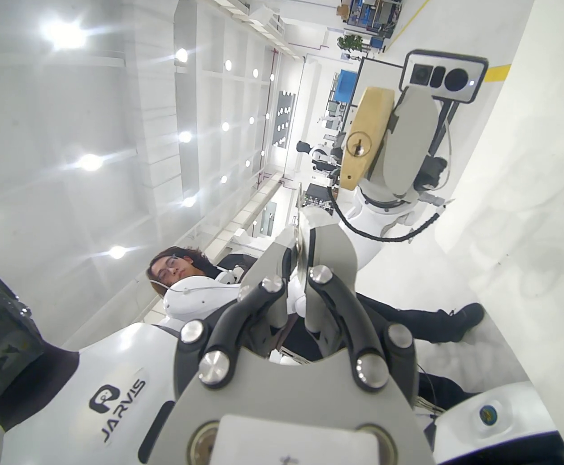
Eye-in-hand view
I'd like the distance from the camera to point [362, 162]. Report lengths in centimeters. A rough figure will do. Leave out the unit.
Answer:
11
I'd like the distance from the camera to point [305, 217]. Report lengths in centimeters. A rough figure will do. Leave out the unit.
Answer:
11
I'd like the distance from the camera to point [282, 114]. Report lengths in centimeters. A rough figure will do. Leave out the unit.
Answer:
607
I'd like the distance from the camera to point [85, 432]. Report lengths in centimeters. A rough figure will do. Leave out the unit.
Answer:
22
I'd like the distance from the camera to point [332, 277]. Report lengths in centimeters. A rough figure will do. Leave out the unit.
Answer:
8
I'd like the distance from the camera to point [414, 387]. Report lengths in centimeters. A rough figure will do. Leave out the unit.
Answer:
6
Are the camera and point [223, 344] separated by more than 3cm?
Answer:
yes
Give the 3D distance separating point [85, 432] and point [282, 114]. Report lengths in centimeters. A rough figure will do. Leave out the unit.
Answer:
692
